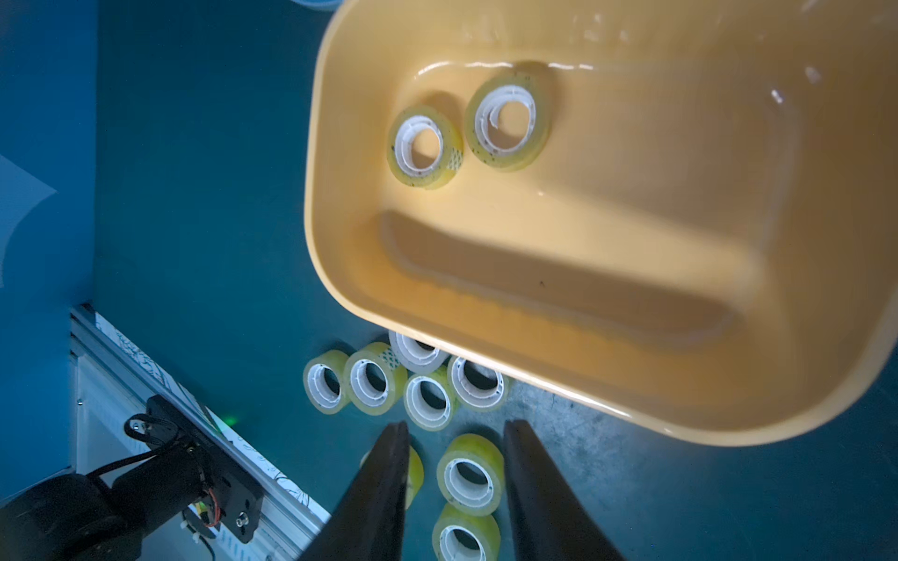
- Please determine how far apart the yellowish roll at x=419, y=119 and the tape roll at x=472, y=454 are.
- 0.212 m
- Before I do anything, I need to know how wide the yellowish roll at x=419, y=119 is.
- 0.049 m
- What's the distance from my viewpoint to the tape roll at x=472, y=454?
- 0.221 m
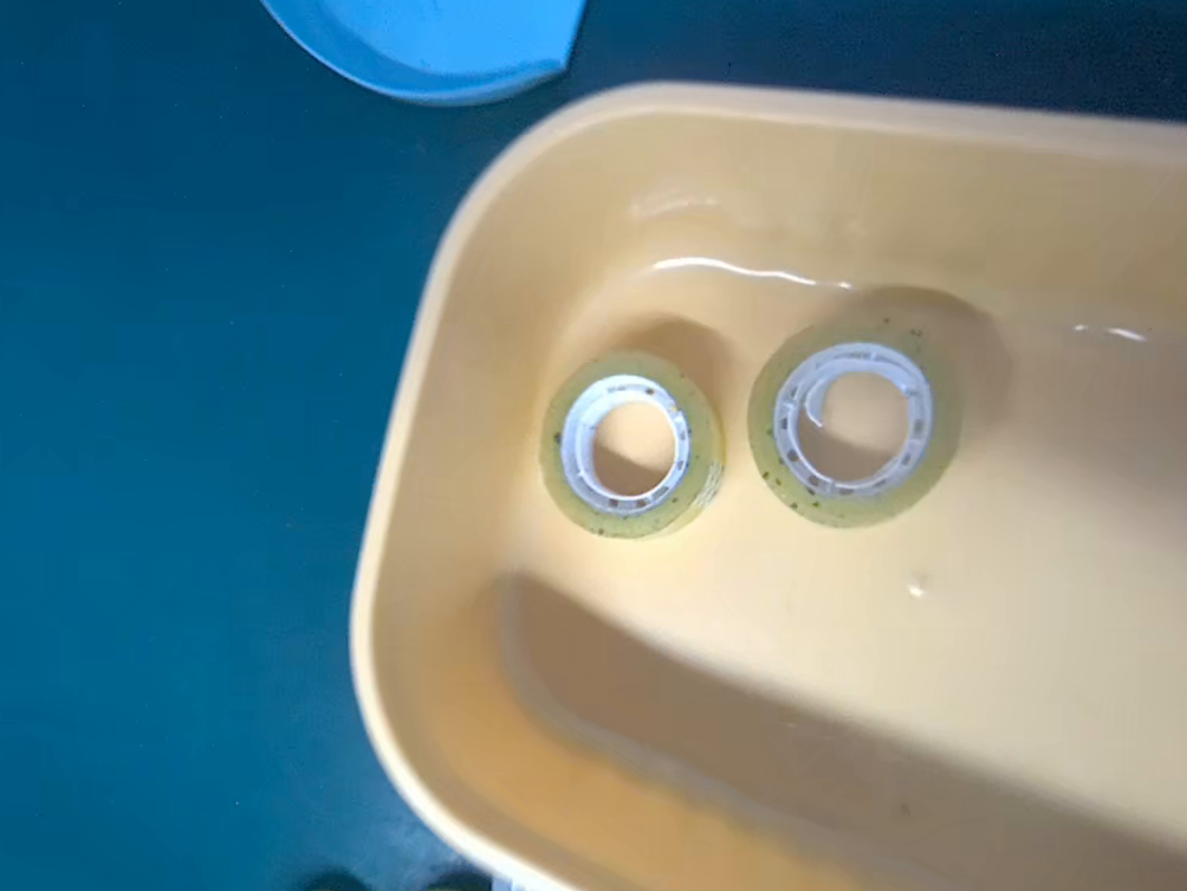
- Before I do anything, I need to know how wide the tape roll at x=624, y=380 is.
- 0.044 m
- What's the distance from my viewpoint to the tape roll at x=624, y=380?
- 0.199 m
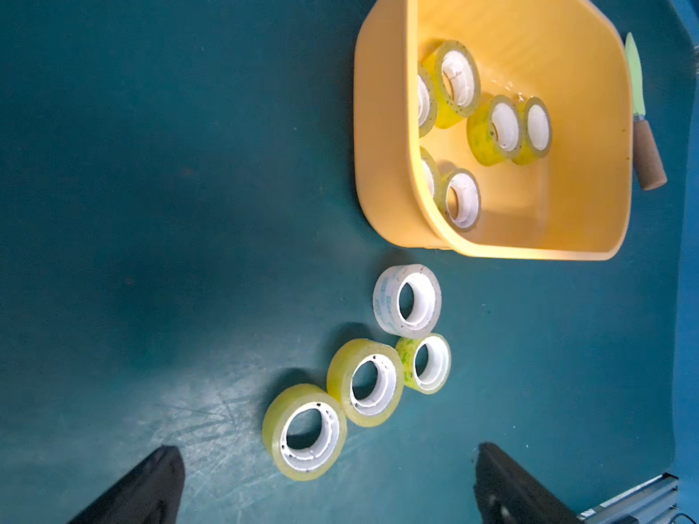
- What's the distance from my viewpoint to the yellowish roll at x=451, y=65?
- 0.208 m
